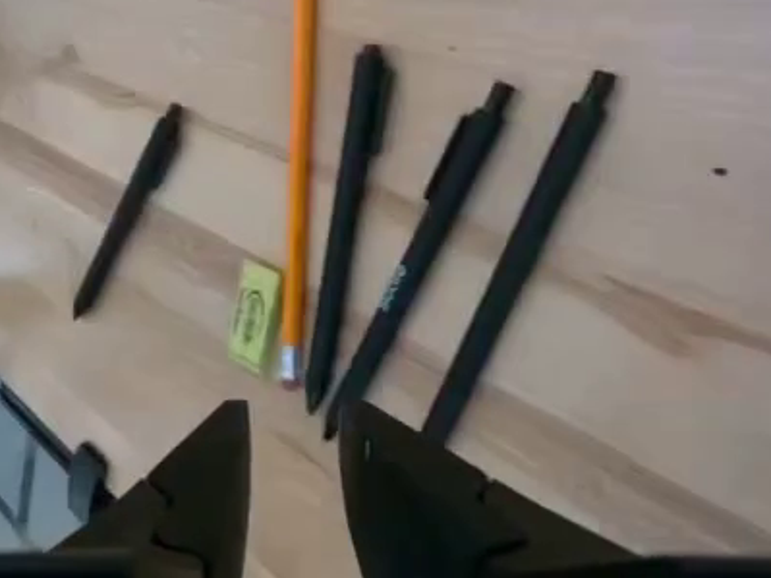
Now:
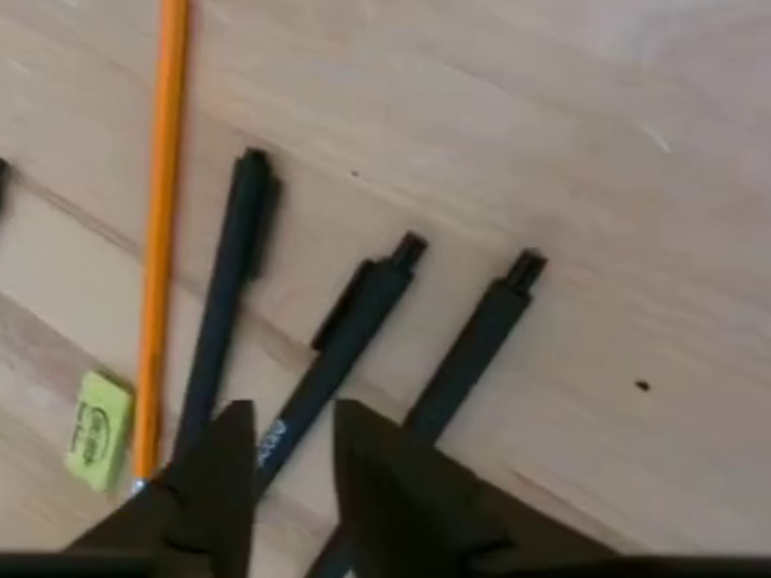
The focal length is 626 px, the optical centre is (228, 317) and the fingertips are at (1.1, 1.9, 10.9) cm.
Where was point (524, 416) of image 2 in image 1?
[612, 224]
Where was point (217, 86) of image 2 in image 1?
[342, 7]
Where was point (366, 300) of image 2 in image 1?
[464, 148]
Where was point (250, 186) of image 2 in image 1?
[367, 76]
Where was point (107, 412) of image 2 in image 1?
[262, 292]
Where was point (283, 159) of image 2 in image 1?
[394, 52]
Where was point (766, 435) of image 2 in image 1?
out of view
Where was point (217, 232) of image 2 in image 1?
[343, 124]
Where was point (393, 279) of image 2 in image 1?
[485, 124]
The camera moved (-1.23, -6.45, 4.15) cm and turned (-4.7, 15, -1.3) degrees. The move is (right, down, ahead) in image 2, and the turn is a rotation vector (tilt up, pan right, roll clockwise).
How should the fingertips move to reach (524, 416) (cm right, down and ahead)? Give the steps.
Same point in image 1: (612, 224)
Lens distortion: small
Corrected for the turn = (612, 224) rotated by (4.7, -15, 1.3) degrees = (420, 190)
Shift in y = 190 - 416 = -226 px
Pixels from centre = 190 - 317 = -127 px
Depth = (focal length * move down - pixels from centre * move ahead) / shift = (626 * (-6.45) - (-127) * 4.15) / (-226) = (-4037.7 - (-527.05)) / (-226) = -3510.65 / (-226) = 15.5 cm
Right of the camera = (x - centre x) * depth / focal length = (524 - 228) * 15.5 / 626 = 7.3 cm
Down from the camera = (y - centre y) * depth / focal length = (416 - 317) * 15.5 / 626 = 2.5 cm
Offset = (right, down, depth) - fingertips = (7.3, 2.5, 15.5) - (1.1, 1.9, 10.9) = (6.2, 0.6, 4.6) cm
Between the fingers? no
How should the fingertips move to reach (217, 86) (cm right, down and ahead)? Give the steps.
Same point in image 1: (342, 7)
Lens distortion: small
Corrected for the turn = (342, 7) rotated by (4.7, -15, 1.3) degrees = (186, -54)
Shift in y = -54 - 86 = -140 px
Pixels from centre = -54 - 317 = -371 px
Depth = (focal length * move down - pixels from centre * move ahead) / shift = (626 * (-6.45) - (-371) * 4.15) / (-140) = (-4037.7 - (-1539.65)) / (-140) = -2498.05 / (-140) = 17.8 cm
Right of the camera = (x - centre x) * depth / focal length = (217 - 228) * 17.8 / 626 = -0.3 cm
Down from the camera = (y - centre y) * depth / focal length = (86 - 317) * 17.8 / 626 = -6.6 cm
Offset = (right, down, depth) - fingertips = (-0.3, -6.6, 17.8) - (1.1, 1.9, 10.9) = (-1.4, -8.5, 6.9) cm
Between the fingers? no
